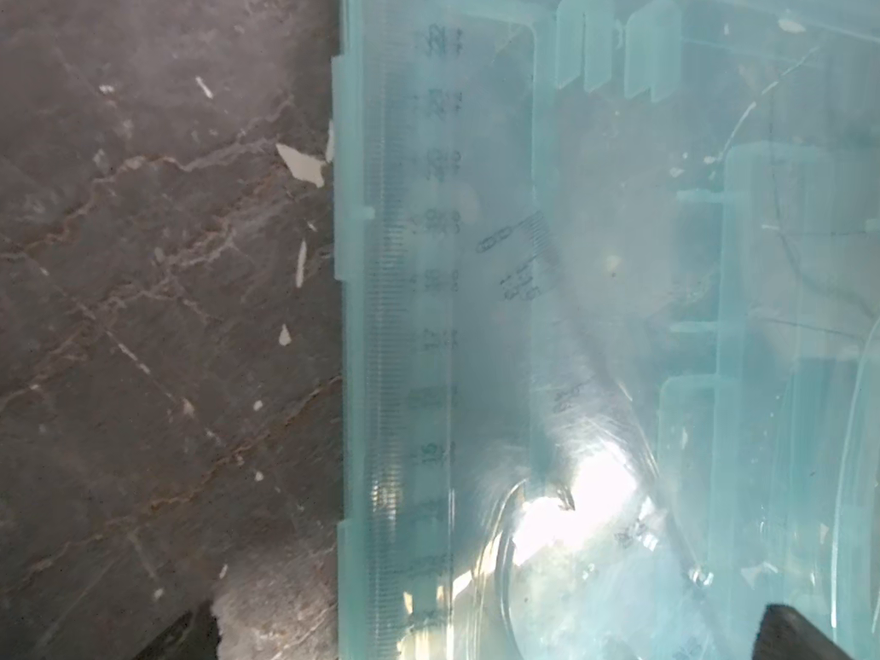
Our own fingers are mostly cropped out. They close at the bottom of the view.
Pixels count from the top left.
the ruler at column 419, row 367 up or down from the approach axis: up
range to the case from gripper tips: 3 in
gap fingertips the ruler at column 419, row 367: 2 in
